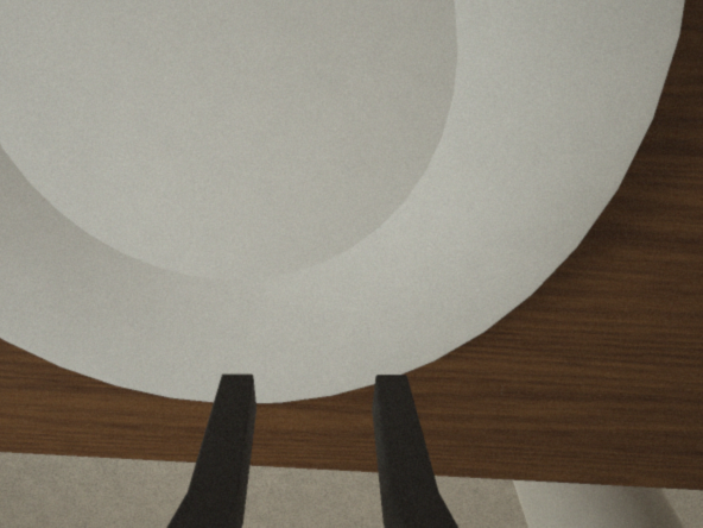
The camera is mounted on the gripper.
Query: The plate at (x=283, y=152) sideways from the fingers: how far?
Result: left: 0.010 m
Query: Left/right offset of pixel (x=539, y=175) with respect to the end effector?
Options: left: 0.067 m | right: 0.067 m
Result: right: 0.067 m
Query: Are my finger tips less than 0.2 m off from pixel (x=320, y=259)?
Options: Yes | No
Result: Yes
